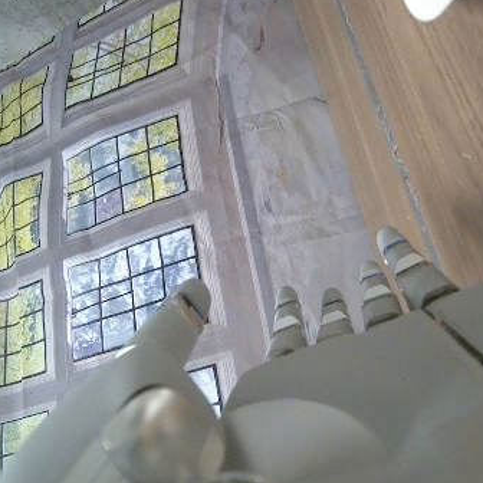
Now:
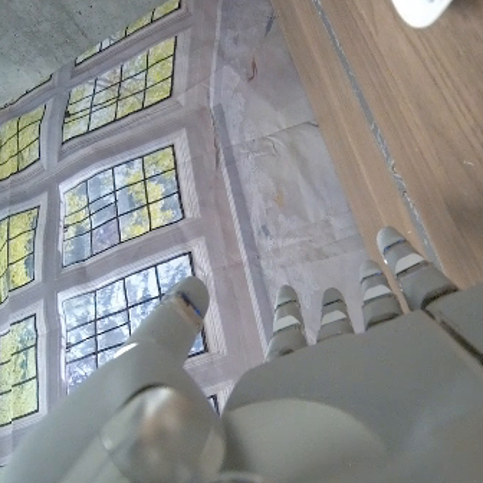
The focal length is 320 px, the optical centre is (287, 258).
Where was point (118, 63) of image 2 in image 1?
[122, 27]
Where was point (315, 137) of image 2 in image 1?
[321, 113]
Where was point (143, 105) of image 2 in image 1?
[147, 73]
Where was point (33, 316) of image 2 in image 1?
[40, 282]
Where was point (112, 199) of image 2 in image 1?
[116, 168]
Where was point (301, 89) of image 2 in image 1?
[309, 63]
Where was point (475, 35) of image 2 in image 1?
[478, 29]
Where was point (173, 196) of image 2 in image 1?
[176, 168]
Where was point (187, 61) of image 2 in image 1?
[193, 27]
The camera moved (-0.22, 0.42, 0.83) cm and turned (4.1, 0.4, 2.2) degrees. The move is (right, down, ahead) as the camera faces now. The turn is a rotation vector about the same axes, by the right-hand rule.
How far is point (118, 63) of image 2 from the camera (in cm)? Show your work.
In image 1: (122, 27)
Lens distortion: small, but non-square pixels can throw off triangulation
Estimated depth ≈ 78.0 cm
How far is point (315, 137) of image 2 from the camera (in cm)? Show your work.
In image 1: (321, 113)
Lens distortion: small, but non-square pixels can throw off triangulation
Estimated depth ≈ 61.5 cm
